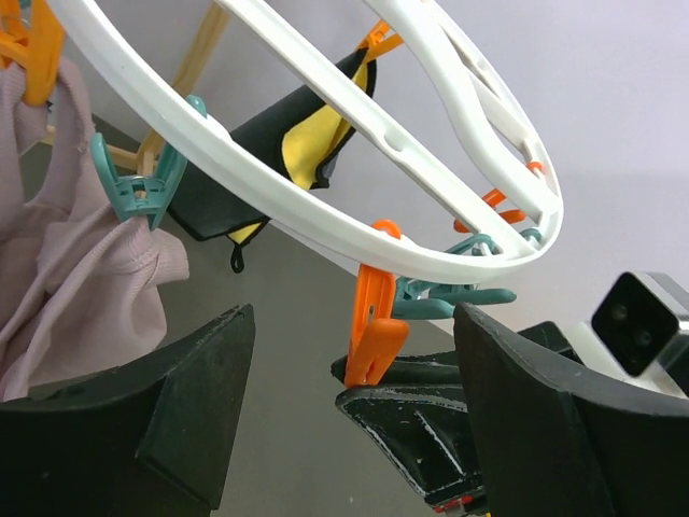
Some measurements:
I'd like the distance from the camera to pixel (111, 114). Answer in cm. No need to be exact. Use a full sentence.
The photo places pixel (111, 114) at a depth of 65cm.
Where along the depth axis is pixel (592, 473), counting from the camera? Answer in cm. No need to be exact. Use a full sentence.
Along the camera's viewing axis, pixel (592, 473) is 6cm out.
Give me the range from the camera to pixel (262, 68). Answer in cm. No need to be exact. Use a full sentence.
Seen from the camera, pixel (262, 68) lies at a depth of 57cm.
Can you tell how far pixel (557, 114) is from the camera? Answer in cm. No need to be exact. Use a full sentence.
The estimated depth of pixel (557, 114) from the camera is 58cm.
What's the camera's distance to pixel (671, 81)? Answer in cm. No need to be exact. Use a full sentence.
Pixel (671, 81) is at a depth of 54cm.
How far from the camera would you say pixel (280, 337) is? Answer in cm. No need to be exact. Use a full sentence.
The range from the camera to pixel (280, 337) is 66cm.
